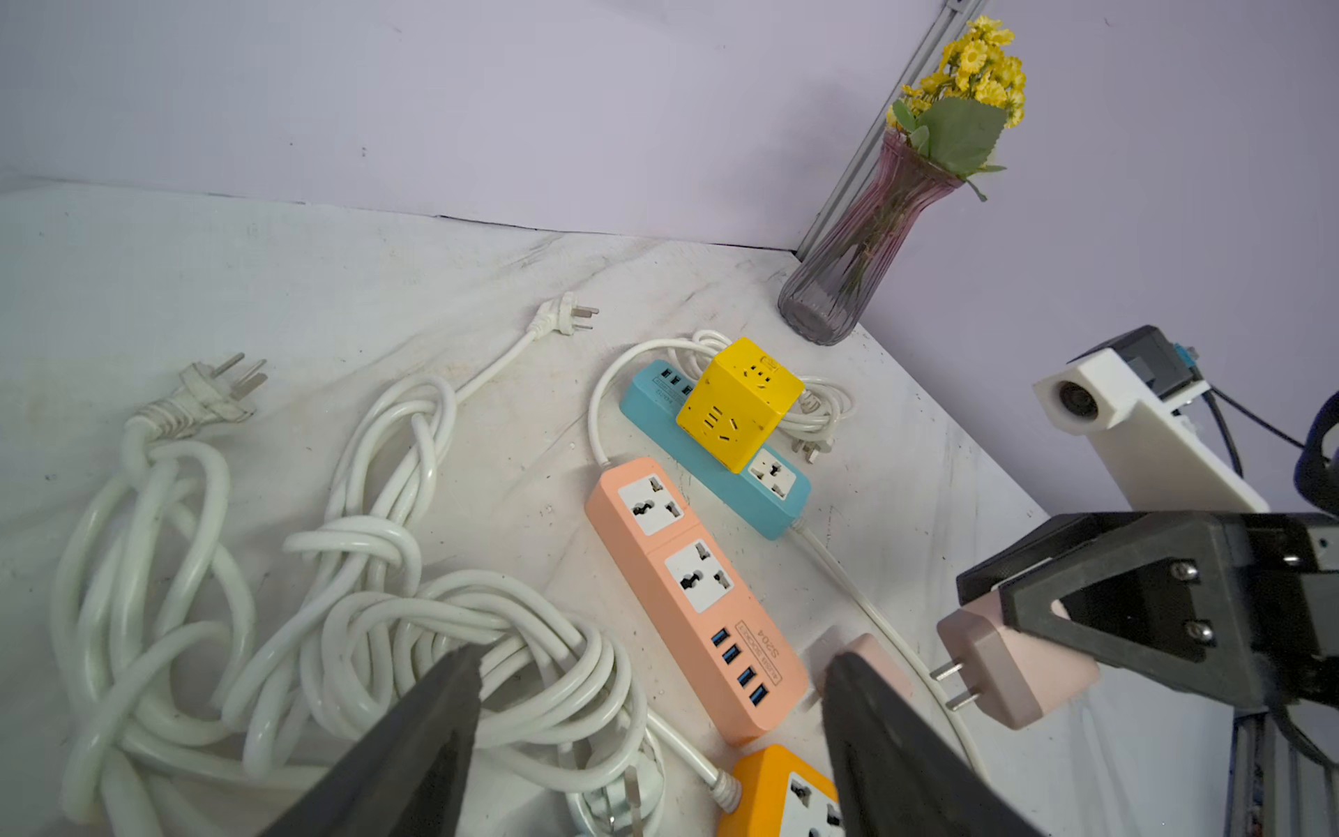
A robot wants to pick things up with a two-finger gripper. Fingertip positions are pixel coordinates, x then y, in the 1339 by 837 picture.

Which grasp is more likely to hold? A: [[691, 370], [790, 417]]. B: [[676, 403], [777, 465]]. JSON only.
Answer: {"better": "A", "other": "slips"}

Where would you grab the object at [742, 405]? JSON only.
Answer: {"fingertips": [[699, 368], [791, 426]]}

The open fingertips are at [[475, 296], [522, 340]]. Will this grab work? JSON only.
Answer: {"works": false, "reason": "slips"}

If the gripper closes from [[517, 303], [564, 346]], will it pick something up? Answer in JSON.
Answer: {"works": true}

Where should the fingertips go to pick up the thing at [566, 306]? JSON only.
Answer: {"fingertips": [[510, 329], [589, 325]]}

